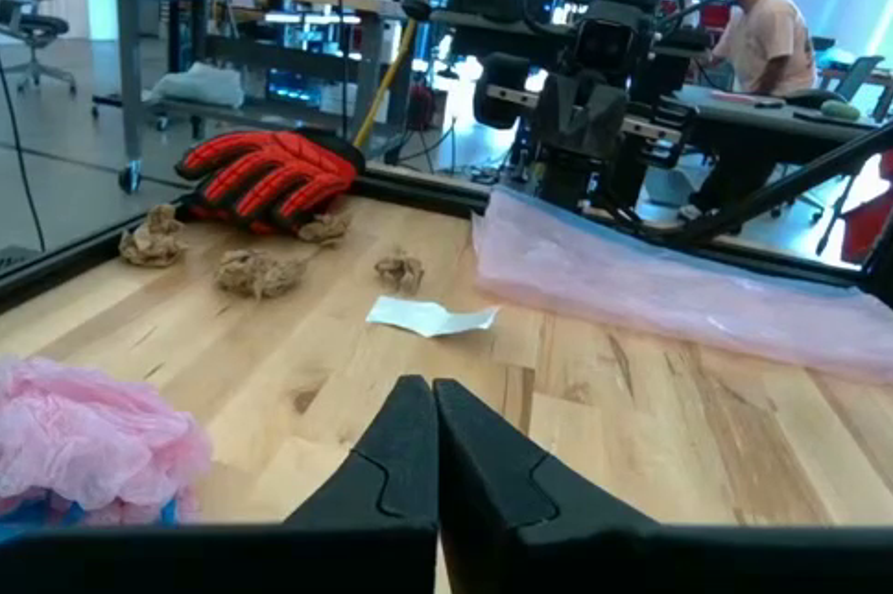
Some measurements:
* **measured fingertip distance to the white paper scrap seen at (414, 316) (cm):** 34.3
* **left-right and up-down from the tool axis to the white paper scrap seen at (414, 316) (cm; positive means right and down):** [1.1, 10.6]
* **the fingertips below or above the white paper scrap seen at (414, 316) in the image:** below
